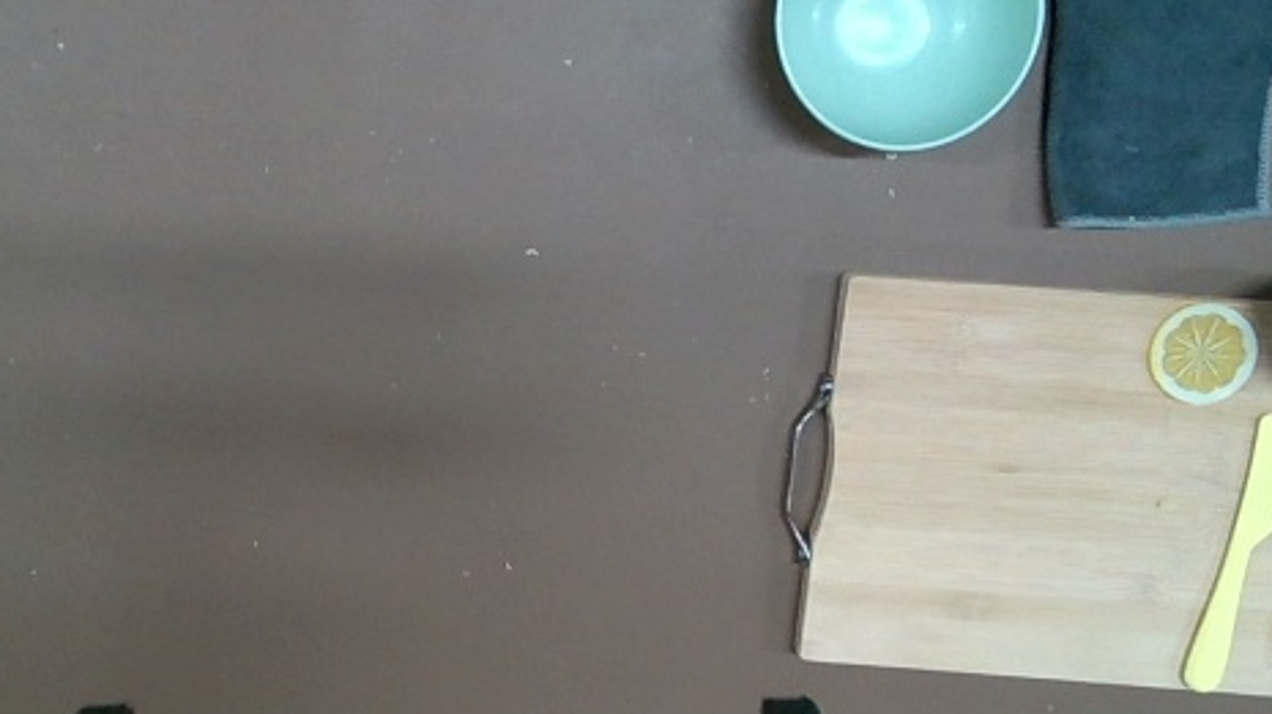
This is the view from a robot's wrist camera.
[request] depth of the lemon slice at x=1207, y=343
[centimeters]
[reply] 58.7 cm
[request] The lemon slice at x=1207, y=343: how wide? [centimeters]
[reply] 5.9 cm
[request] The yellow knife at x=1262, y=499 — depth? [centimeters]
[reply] 60.4 cm
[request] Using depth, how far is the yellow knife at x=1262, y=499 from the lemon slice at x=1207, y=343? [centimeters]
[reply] 10.1 cm
